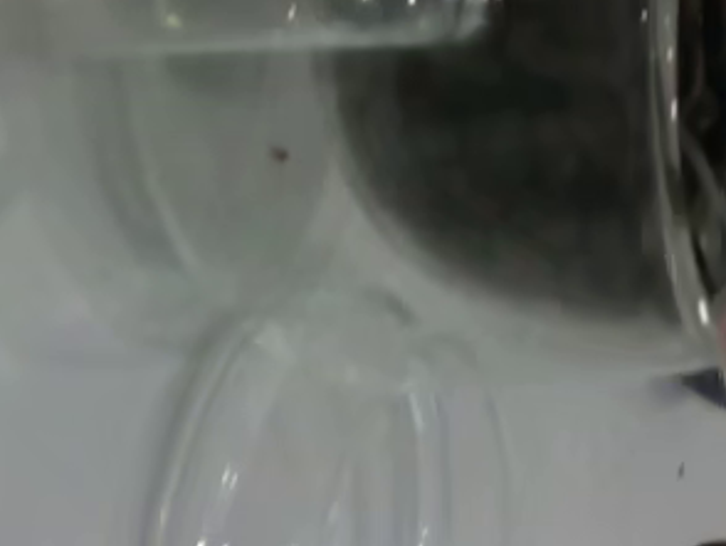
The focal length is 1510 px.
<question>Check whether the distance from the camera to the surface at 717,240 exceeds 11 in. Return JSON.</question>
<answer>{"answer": false}</answer>
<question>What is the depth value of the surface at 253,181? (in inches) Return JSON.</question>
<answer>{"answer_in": 9.4}</answer>
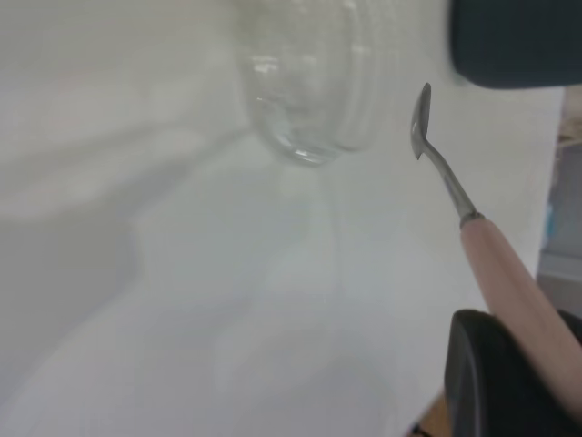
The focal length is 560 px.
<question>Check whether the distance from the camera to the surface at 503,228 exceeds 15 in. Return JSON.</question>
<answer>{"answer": true}</answer>
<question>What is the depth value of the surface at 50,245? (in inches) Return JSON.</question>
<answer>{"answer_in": 6.2}</answer>
